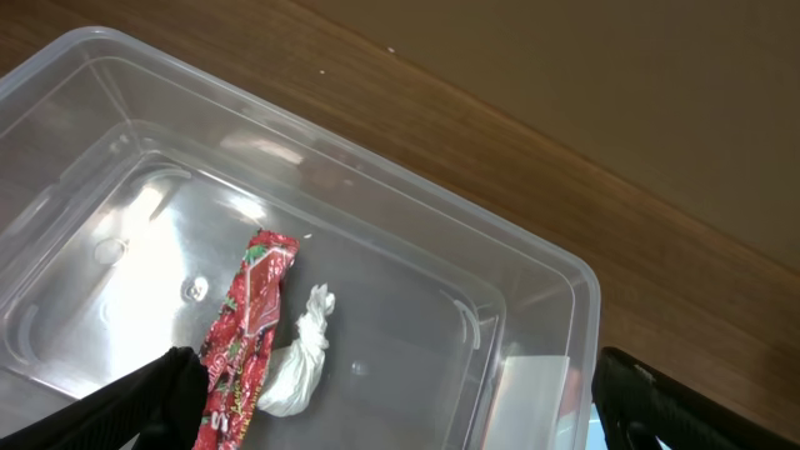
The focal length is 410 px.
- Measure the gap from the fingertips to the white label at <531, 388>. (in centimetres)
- 17.4 cm
